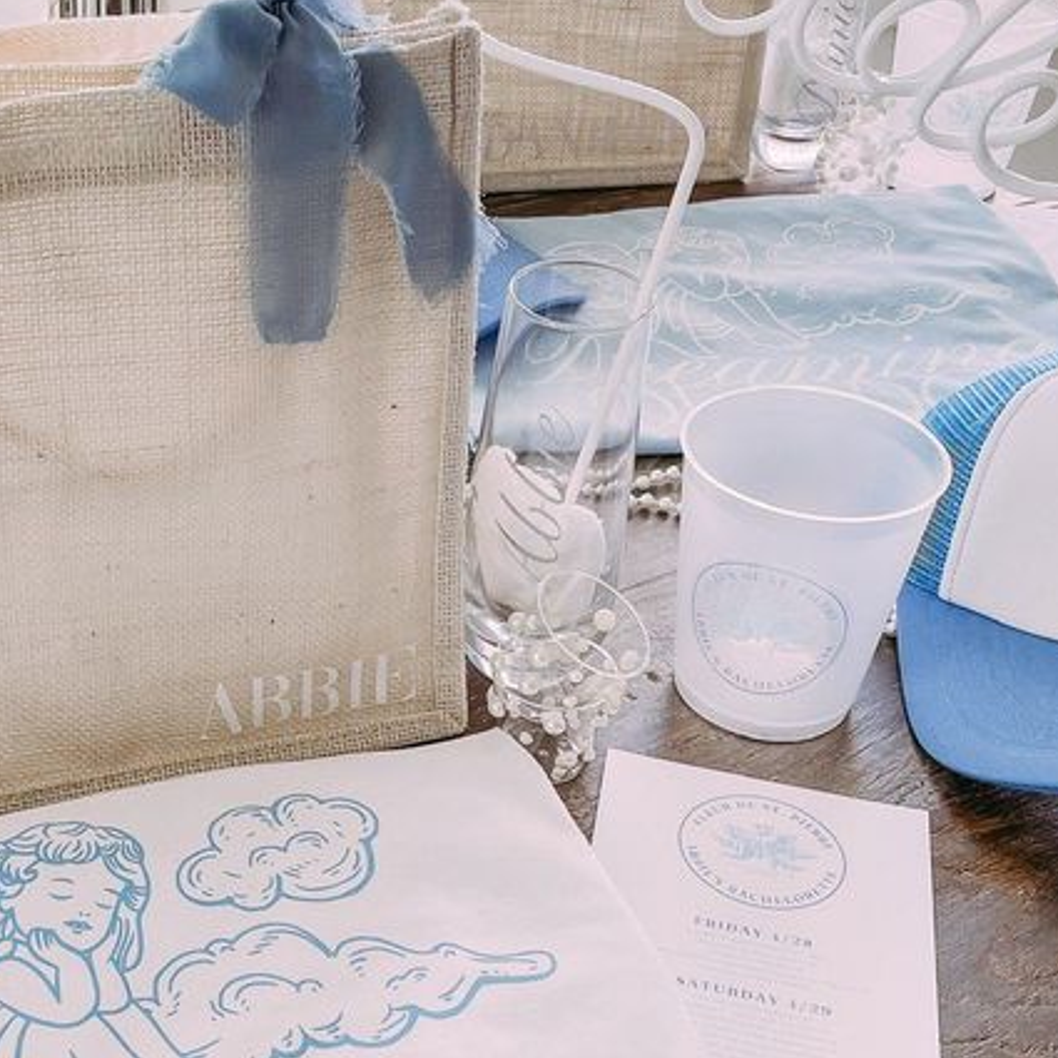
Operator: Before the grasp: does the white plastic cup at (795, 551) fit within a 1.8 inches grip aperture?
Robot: No.
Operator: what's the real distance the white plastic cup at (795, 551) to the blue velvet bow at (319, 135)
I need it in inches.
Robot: Around 8.6 inches, point to point.
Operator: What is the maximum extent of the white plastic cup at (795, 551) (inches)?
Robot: It's about 4.9 inches long.
